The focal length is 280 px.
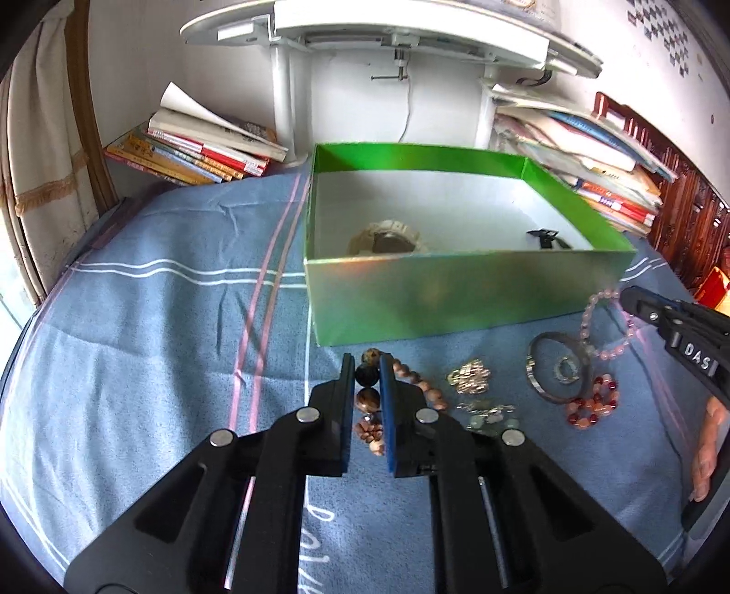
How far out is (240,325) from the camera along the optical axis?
0.190m

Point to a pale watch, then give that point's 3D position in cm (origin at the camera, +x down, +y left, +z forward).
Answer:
(383, 237), at (-4.1, -1.4, 21.5)

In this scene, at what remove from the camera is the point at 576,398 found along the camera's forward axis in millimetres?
147

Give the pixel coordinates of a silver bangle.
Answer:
(559, 370)

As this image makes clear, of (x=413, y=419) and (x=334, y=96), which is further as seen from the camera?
(x=334, y=96)

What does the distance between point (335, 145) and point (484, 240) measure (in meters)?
0.187

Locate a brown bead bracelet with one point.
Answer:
[429, 388]

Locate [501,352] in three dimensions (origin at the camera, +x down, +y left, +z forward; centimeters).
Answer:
(4.4, -9.8, 18.0)

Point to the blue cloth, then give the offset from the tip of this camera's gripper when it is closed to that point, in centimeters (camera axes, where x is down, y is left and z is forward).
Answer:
(159, 320), offset (-1.0, 16.8, 5.4)

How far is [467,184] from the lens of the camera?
1.047 feet

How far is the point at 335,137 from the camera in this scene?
479 millimetres

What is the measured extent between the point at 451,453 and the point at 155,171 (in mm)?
505

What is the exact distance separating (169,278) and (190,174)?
0.758ft

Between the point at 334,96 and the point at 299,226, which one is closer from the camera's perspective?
the point at 299,226

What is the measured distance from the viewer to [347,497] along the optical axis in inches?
4.49

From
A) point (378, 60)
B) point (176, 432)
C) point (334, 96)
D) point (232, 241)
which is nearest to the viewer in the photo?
point (176, 432)

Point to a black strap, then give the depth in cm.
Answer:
[545,238], 24.4 cm

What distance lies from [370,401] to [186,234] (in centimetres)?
28.6

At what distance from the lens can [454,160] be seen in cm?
29.5

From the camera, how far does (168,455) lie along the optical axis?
0.373ft

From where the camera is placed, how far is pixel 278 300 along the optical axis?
0.210 m

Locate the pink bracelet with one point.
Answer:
[593,320]

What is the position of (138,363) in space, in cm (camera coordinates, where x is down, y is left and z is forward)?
(5.6, 17.2, 15.7)
